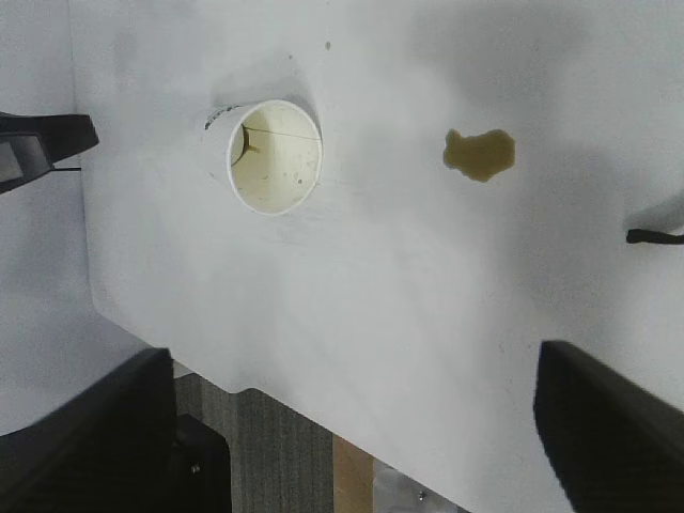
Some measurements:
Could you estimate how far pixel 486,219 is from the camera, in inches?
13.5
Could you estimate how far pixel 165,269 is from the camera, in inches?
24.7
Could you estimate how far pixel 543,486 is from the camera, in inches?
13.2
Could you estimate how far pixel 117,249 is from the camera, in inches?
27.9
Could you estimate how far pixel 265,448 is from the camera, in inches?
74.3
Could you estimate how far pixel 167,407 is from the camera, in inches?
4.5
